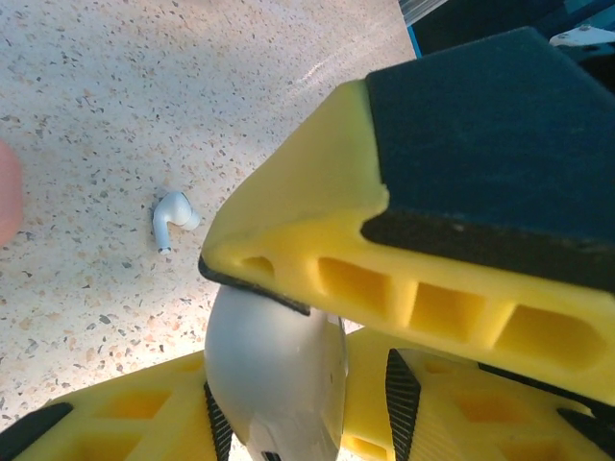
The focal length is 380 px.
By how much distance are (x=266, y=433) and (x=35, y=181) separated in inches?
5.96

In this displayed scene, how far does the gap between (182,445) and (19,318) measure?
0.122 m

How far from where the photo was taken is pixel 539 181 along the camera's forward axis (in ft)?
0.124

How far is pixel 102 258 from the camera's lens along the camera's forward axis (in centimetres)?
16.7

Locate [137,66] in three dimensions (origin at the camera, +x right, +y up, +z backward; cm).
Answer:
(-9.6, 9.2, -21.0)

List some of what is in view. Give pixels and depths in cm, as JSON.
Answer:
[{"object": "counter", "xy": [86, 96], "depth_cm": 18.2}]

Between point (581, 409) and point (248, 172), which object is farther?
point (248, 172)

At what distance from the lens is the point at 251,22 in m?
0.306

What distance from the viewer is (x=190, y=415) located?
6.0 cm

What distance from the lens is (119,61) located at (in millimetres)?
202

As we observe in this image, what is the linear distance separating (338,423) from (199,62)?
0.239m

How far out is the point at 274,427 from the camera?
6.3 cm

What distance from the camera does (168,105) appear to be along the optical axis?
8.62 inches

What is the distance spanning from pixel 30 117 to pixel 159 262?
0.084 m

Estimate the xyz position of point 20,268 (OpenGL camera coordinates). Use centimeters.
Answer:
(-11.1, -1.5, -14.3)

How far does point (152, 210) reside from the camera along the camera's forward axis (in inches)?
7.55

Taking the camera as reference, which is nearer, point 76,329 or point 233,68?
point 76,329

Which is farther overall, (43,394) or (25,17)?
(25,17)
